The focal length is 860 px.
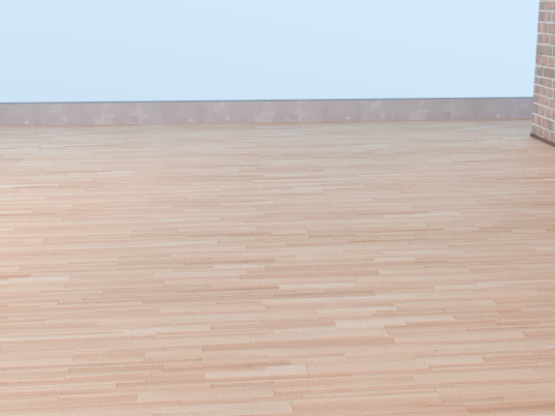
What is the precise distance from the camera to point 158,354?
194cm

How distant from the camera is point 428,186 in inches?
146

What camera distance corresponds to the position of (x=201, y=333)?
6.77ft

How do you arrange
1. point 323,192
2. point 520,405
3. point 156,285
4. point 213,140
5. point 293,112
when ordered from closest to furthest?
1. point 520,405
2. point 156,285
3. point 323,192
4. point 213,140
5. point 293,112

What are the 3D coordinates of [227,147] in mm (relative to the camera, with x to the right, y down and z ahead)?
(-274, -331, 4805)

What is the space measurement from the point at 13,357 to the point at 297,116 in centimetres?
407

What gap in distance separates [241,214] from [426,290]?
42.9 inches

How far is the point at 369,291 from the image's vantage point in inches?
92.0

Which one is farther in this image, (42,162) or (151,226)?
(42,162)

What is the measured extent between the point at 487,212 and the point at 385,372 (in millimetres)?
1559

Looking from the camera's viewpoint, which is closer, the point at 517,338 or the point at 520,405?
the point at 520,405

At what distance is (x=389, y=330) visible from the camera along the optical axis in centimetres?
205

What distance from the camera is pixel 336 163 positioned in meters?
4.29

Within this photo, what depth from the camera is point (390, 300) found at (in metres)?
2.26

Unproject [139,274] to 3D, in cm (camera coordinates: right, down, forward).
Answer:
(-40, 20, 254)

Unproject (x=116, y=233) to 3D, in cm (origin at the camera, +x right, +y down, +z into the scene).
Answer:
(-55, 9, 301)

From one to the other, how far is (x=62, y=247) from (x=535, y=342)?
1.59m

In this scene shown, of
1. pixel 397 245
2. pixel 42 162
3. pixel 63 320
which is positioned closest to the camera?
pixel 63 320

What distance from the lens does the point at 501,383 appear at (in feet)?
5.70

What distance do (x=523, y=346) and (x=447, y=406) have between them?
374 millimetres

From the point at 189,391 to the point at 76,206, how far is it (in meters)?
1.82

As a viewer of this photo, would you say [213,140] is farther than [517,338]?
Yes

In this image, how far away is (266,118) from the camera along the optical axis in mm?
5840
